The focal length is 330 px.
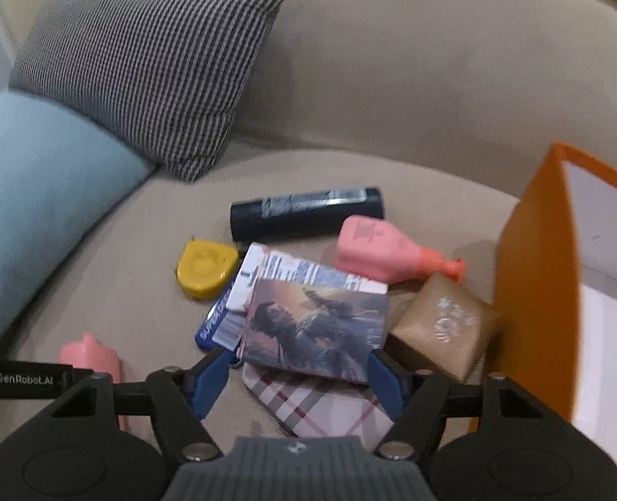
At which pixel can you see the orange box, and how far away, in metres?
[537, 261], 0.167 metres

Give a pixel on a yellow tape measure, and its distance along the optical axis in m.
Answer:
(205, 267), 0.269 m

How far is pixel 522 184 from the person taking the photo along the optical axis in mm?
307

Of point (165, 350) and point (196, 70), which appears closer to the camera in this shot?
point (165, 350)

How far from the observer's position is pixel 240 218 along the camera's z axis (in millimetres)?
283

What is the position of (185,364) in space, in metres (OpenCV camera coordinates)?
(-0.097, 0.088, 0.240)

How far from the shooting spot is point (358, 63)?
0.321 m

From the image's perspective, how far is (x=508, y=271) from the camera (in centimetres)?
21.4

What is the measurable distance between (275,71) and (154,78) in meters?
0.143

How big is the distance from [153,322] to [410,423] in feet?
0.844

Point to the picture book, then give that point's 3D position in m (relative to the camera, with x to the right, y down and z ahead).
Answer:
(312, 332), at (0.002, 0.049, 0.195)

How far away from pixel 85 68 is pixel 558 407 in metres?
0.553

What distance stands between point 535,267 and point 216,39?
1.152ft

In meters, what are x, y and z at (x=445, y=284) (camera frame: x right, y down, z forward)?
(0.087, 0.021, 0.200)

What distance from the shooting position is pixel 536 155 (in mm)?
284

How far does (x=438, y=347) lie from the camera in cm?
17.9

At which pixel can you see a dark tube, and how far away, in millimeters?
[305,214], 279 millimeters

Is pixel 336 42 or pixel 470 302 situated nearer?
pixel 470 302

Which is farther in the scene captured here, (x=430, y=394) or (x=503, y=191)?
(x=503, y=191)

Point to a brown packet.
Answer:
[443,327]

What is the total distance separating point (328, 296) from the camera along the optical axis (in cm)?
20.4

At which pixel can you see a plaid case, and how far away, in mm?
(323, 410), 193 mm

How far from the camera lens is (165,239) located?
32.0 centimetres
